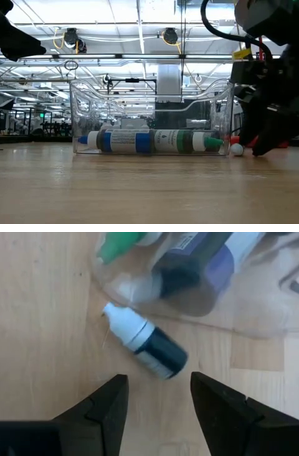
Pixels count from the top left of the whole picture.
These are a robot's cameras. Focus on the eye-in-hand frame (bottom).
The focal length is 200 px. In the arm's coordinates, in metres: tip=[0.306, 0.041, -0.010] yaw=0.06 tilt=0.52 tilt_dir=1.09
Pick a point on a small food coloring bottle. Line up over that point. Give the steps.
Small food coloring bottle: pixel (147, 348)
Going straight down, the gripper lands at: (159, 380)
Error right in the image ≈ -0.010 m
Error up in the image ≈ 0.017 m
Image right, in the arm's axes = (cos(yaw), sin(yaw)) = (cos(0.06), sin(0.06)) = (0.998, 0.060)
Image up, in the arm's axes = (-sin(yaw), cos(yaw)) = (-0.060, 0.998)
Move = error right × image right + error up × image up = -0.010 × (0.998, 0.060) + 0.017 × (-0.060, 0.998) = (-0.011, 0.016) m
Target = tip + move = (0.306, 0.041) + (-0.011, 0.016) = (0.295, 0.057) m
Distance to move = √((-0.011)² + 0.016²) = 0.019 m
Lined up already (within 0.02 m)? 0.019 < 0.02, so yes
